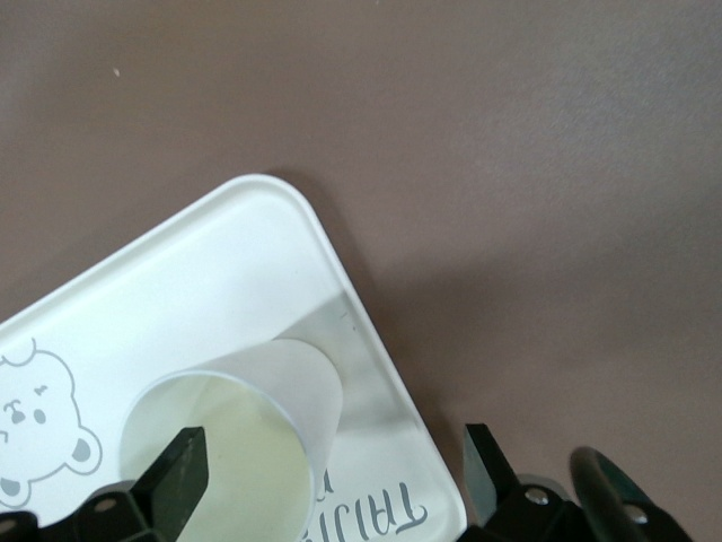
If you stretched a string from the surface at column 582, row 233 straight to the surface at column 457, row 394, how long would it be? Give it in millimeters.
It's about 97mm.

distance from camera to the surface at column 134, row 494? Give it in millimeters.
Approximately 113mm.

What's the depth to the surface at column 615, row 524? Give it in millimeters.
It's about 92mm away.

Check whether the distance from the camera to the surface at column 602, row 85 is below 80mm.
No.

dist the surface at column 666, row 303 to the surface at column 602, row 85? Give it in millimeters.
The distance is about 101mm.

